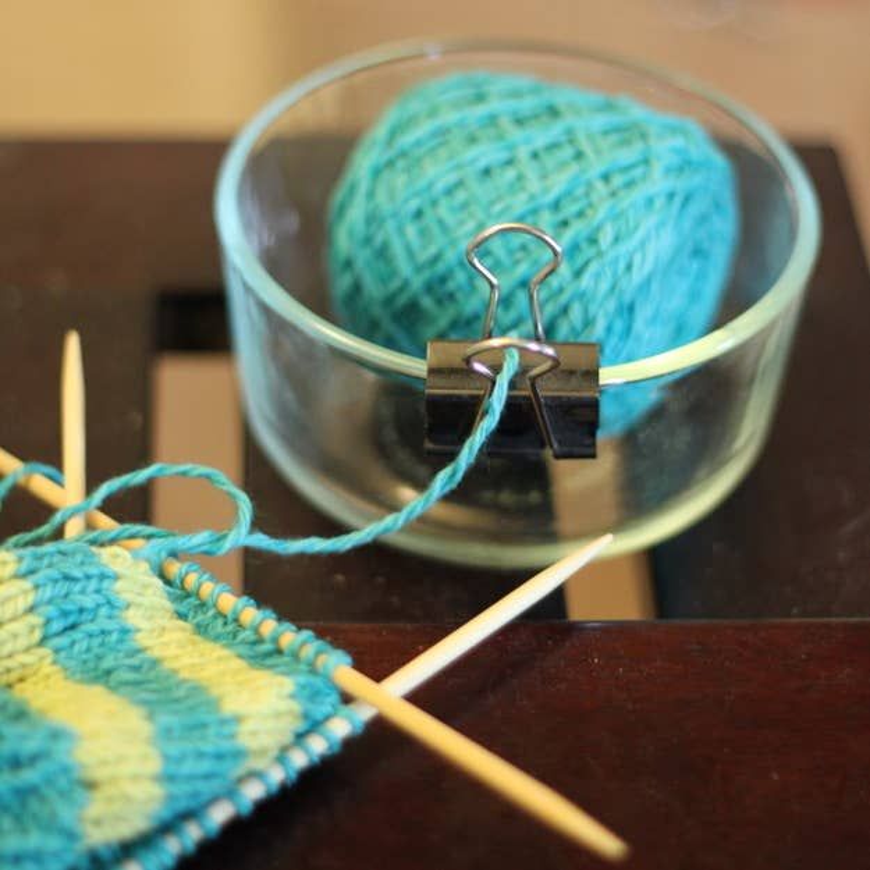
In this picture, how far from the camera is the glass bowl? (Unit: cm) Answer in a sentence. From where the picture was taken, the glass bowl is about 37.8 cm away.
How far would I have to move to get from the teal yarn ball at (553,184) to the black binder clip at (535,387) in a straight line? (Unit: cm) Answer in a sentence. The teal yarn ball at (553,184) and the black binder clip at (535,387) are 5.0 cm apart.
Tell me the distance from the camera to the teal yarn ball at (553,184). (Unit: cm) Answer in a sentence. The depth at the teal yarn ball at (553,184) is 38.4 cm.
Determine whether the spot at (84,164) or the knitting needle shaft at (483,624) is closer to the camera. Answer in a sentence. Out of the spot at (84,164) and the knitting needle shaft at (483,624), closest to the camera is the knitting needle shaft at (483,624).
Estimate the camera's range to the black binder clip. (Unit: cm) Answer in a sentence. The black binder clip has a depth from the camera of 35.5 cm.
